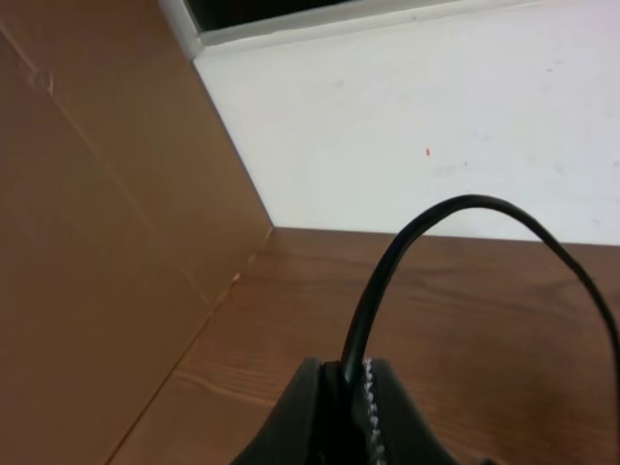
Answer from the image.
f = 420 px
Estimate depth: the spot at pixel (x=140, y=441). Give it in centimetres. No need to be exact.
The image puts the spot at pixel (x=140, y=441) at a depth of 61 centimetres.
Estimate depth: the spot at pixel (x=87, y=261). Give it in centimetres. No need to be exact.
The image puts the spot at pixel (x=87, y=261) at a depth of 56 centimetres.
Estimate depth: the spot at pixel (x=527, y=194). Give it in centimetres. No need to be exact.
The image puts the spot at pixel (x=527, y=194) at a depth of 59 centimetres.
